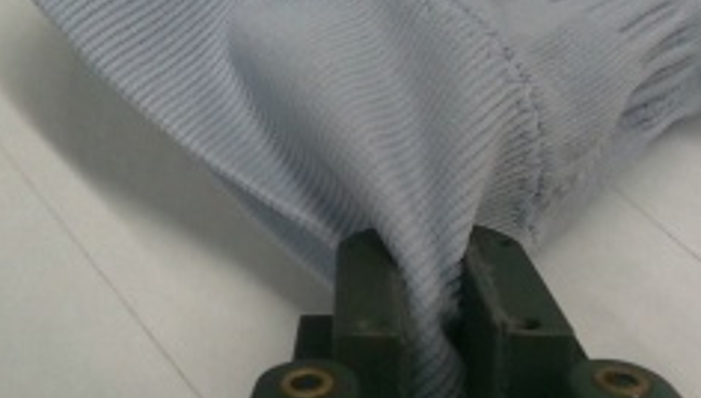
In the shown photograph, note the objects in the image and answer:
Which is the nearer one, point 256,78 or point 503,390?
point 503,390

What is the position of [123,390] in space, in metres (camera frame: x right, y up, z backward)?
(-0.042, -0.036, -0.119)

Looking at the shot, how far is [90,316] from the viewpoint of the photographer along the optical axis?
0.126m

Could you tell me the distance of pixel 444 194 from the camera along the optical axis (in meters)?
0.096

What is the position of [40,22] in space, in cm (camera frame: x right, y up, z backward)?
(-7.5, 4.2, -16.0)

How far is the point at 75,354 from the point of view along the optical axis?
0.122 metres

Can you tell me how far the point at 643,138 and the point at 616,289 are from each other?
1.22 inches

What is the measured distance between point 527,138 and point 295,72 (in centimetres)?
3.9

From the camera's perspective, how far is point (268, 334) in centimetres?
12.5

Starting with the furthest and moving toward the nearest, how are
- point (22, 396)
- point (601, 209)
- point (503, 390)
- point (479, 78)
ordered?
point (601, 209) → point (22, 396) → point (479, 78) → point (503, 390)

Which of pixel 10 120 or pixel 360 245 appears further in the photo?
pixel 10 120

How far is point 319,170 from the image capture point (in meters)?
0.106

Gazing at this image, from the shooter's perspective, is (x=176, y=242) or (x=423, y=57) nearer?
(x=423, y=57)

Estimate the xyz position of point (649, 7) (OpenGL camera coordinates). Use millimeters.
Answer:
(57, 37, -125)

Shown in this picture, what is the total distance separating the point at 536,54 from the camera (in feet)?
0.342

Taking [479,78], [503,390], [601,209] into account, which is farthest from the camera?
[601,209]

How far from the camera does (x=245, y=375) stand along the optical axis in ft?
0.396

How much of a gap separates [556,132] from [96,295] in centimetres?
9.2

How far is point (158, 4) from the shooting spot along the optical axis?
0.116m

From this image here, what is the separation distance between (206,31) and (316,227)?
42mm

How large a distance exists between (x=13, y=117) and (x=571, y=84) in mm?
119

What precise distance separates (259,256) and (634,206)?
3.18 inches

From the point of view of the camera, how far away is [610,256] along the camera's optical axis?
0.437 ft
